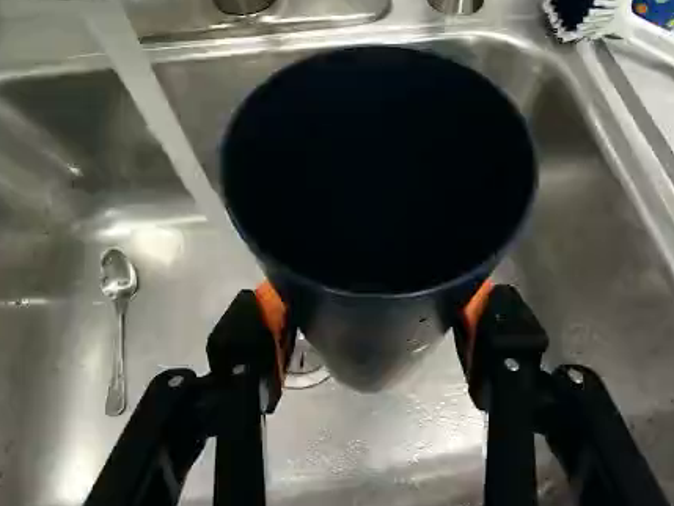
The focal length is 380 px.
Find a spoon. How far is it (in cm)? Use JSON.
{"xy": [117, 267], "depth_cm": 42.4}
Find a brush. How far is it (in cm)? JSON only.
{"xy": [588, 0], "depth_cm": 30.3}
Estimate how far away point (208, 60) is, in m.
0.324
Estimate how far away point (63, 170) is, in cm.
38.3
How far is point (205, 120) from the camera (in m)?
0.378
